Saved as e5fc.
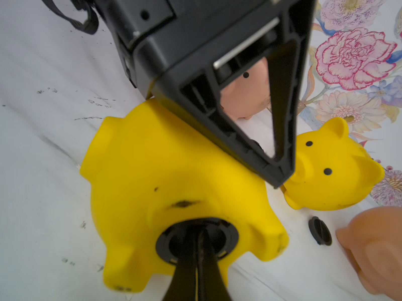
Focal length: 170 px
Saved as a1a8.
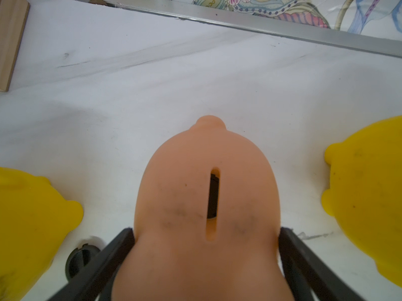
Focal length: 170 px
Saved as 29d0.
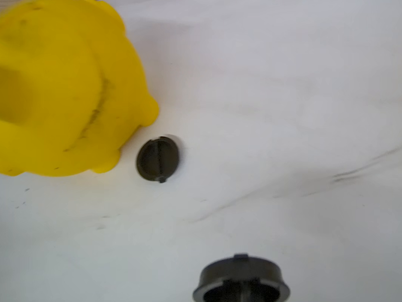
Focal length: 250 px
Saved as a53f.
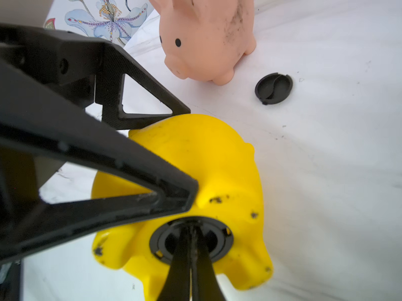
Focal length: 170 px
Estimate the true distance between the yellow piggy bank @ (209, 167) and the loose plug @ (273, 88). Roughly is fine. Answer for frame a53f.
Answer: 0.14 metres
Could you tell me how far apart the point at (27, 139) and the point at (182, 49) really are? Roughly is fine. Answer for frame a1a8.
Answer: 0.20 metres
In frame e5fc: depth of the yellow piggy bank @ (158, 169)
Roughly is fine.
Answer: 0.07 metres
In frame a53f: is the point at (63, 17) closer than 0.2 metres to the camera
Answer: no
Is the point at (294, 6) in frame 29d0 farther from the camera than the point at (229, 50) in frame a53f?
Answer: yes
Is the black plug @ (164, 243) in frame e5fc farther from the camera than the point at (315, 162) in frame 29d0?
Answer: no
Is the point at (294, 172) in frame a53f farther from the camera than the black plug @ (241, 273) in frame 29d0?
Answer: yes
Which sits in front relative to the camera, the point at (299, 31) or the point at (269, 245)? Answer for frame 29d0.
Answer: the point at (269, 245)
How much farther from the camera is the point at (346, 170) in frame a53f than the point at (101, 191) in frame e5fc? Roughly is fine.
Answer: 0.05 metres
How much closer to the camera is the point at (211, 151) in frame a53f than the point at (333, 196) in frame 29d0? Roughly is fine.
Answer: 0.08 metres
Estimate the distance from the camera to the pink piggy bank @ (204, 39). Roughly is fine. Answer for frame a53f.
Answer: 0.16 metres
